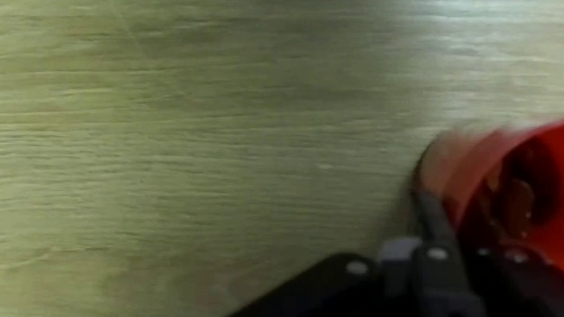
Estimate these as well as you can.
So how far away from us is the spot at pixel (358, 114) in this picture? I'd estimate 26.1 centimetres.
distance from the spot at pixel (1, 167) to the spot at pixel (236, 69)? Roughly 11.9 centimetres in a straight line.
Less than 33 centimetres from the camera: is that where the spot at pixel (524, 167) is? Yep
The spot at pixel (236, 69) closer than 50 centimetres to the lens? Yep
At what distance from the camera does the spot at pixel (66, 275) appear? It's roughly 28.3 centimetres from the lens.
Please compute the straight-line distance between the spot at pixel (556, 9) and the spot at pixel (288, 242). About 15.8 centimetres, straight-line.
